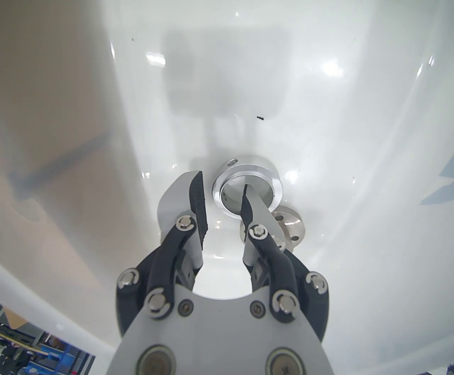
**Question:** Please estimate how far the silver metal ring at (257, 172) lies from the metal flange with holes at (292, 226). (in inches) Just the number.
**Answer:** 2.3

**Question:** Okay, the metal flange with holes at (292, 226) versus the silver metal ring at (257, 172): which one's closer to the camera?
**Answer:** silver metal ring

